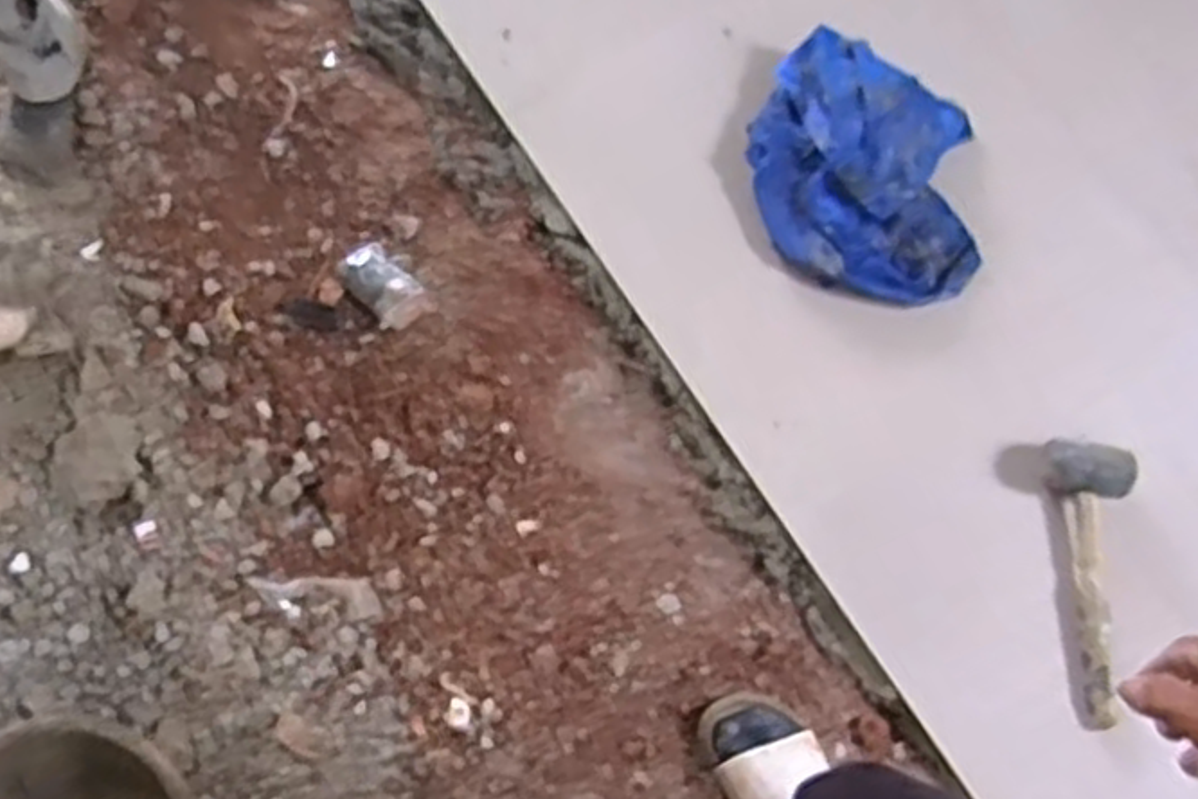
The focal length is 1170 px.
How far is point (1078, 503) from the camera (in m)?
1.220
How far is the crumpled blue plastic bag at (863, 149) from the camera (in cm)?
140.4
